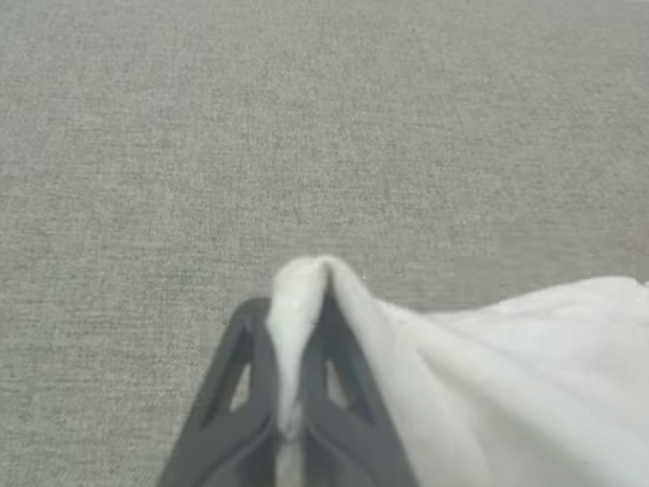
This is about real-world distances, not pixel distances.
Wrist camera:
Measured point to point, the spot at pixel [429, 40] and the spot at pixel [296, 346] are 295 millimeters apart.
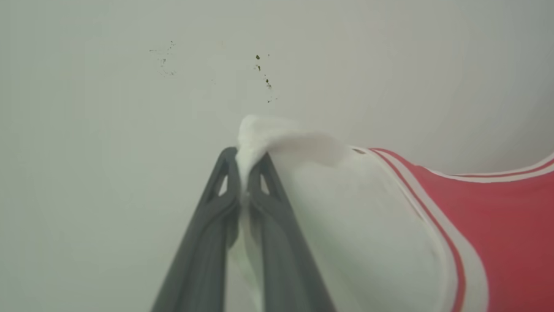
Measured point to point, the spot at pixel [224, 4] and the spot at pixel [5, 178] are 311 millimeters apart.
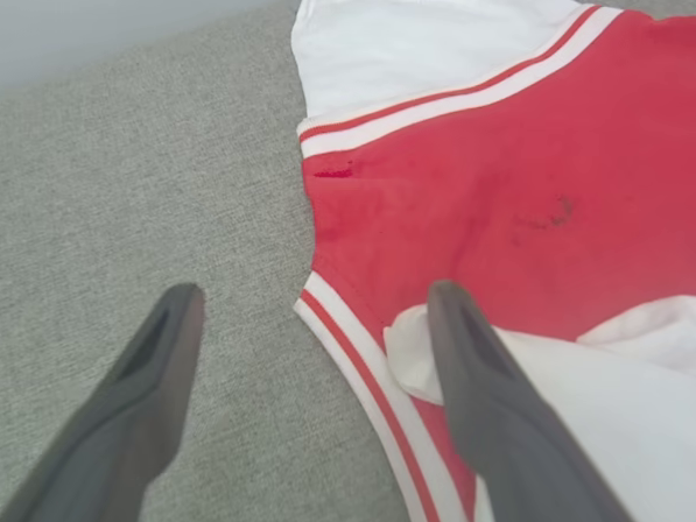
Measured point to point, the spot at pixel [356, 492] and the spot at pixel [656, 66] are 227 millimeters apart.
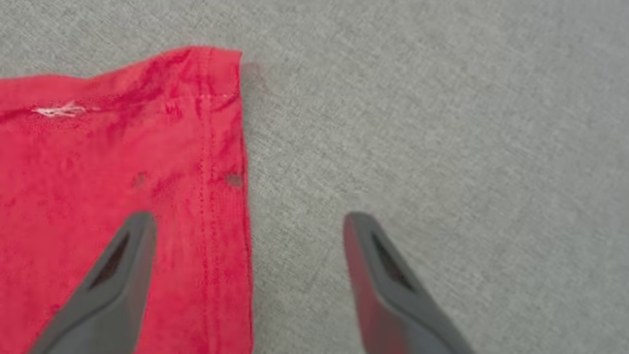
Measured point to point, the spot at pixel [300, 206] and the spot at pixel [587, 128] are 156 millimeters apart.
